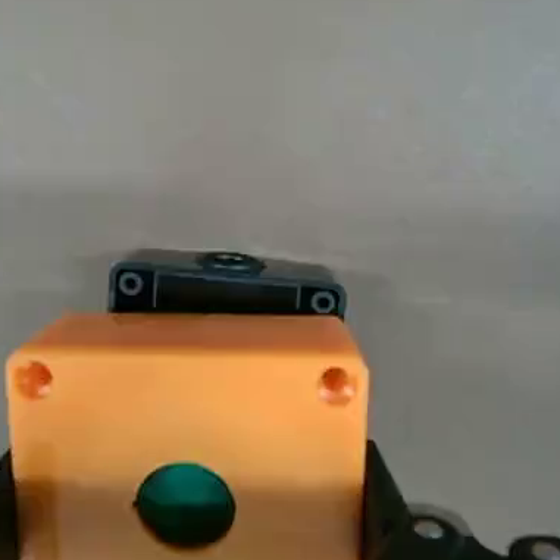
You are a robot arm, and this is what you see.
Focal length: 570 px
What does the green button measure across?
About 0.8 in.
I'd like to know the distance between the orange box at x=185, y=422 and the green button at x=182, y=504.
About 0.7 in.
